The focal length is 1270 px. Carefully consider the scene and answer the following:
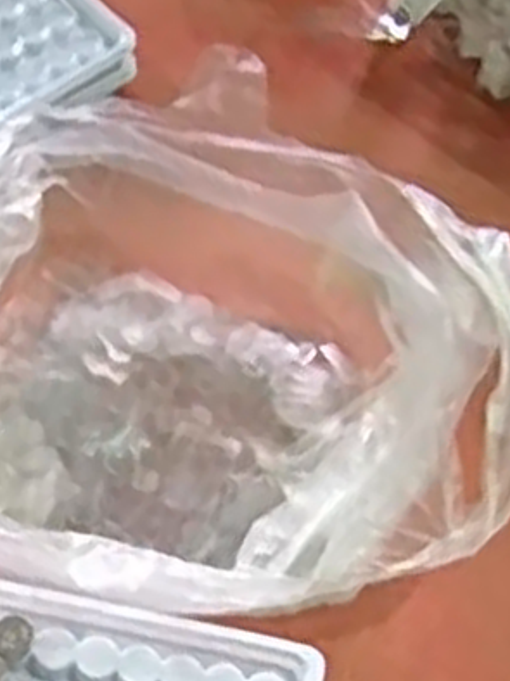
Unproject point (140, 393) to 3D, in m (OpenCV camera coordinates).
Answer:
(-0.037, 0.017, 0.410)

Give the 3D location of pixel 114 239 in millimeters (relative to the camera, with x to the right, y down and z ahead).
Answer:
(-49, -35, 443)

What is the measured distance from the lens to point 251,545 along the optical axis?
14.60 inches

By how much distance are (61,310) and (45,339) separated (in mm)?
13

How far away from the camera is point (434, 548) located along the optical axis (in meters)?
0.356

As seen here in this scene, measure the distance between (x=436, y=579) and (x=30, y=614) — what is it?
129 millimetres

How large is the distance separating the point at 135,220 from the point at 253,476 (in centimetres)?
10.4

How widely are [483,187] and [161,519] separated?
18.1 cm

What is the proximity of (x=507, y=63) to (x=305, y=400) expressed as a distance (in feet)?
0.511

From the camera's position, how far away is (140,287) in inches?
17.02

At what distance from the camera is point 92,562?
323 mm

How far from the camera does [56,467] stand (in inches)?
15.21

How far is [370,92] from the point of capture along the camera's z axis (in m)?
0.503

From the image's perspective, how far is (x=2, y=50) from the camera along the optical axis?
0.463 metres

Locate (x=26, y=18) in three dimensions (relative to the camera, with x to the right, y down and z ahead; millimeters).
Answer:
(-83, -116, 471)

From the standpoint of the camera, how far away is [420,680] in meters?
0.374

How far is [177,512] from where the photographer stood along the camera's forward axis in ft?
1.270
